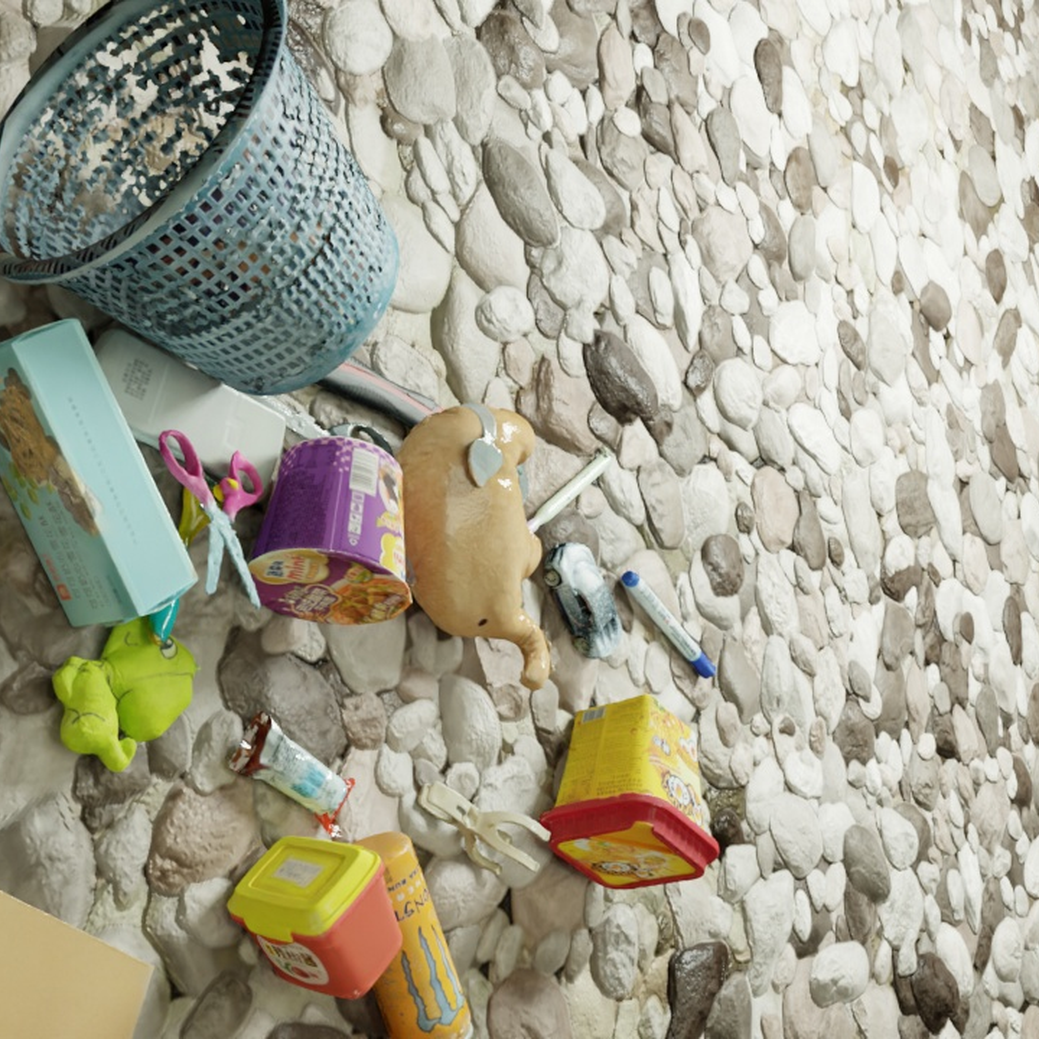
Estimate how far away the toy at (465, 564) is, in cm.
99.4
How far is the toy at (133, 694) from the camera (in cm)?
80.1
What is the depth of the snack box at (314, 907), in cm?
84.3
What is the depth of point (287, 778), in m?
0.871
